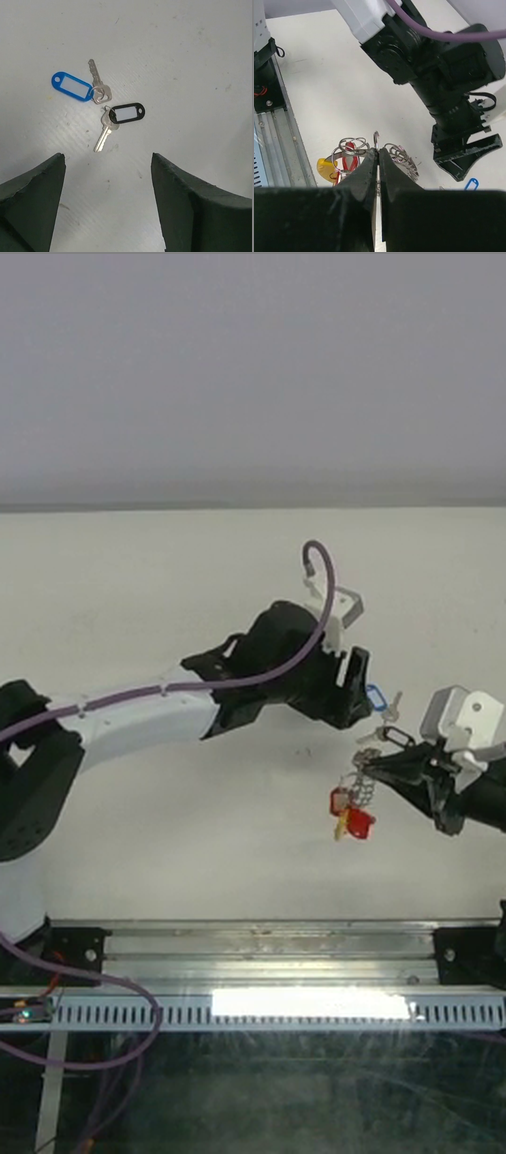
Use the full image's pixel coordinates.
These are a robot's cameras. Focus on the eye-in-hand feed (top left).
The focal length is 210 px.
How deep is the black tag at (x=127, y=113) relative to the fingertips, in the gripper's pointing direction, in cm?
10.0 cm forward.
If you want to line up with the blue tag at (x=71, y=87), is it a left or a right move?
Confirmed: left.
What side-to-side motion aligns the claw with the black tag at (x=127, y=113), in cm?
For the black tag at (x=127, y=113): 2.2 cm to the right.
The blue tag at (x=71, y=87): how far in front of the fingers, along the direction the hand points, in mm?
106 mm.
